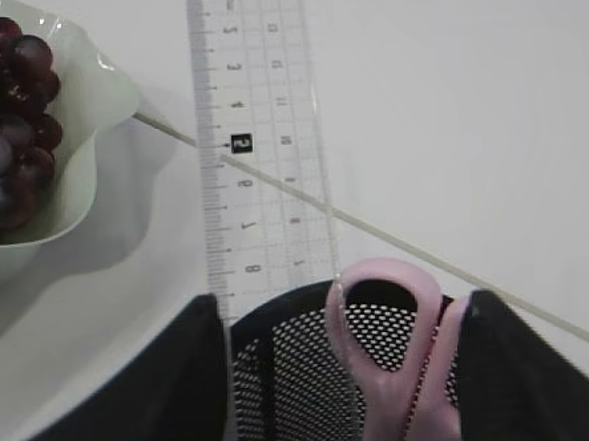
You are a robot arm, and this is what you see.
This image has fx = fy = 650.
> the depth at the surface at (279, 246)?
About 15.2 centimeters
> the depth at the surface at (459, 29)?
About 43.9 centimeters
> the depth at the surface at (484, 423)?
About 10.3 centimeters
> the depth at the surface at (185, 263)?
About 30.0 centimeters
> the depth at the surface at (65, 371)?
About 26.4 centimeters
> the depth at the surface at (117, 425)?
About 8.1 centimeters
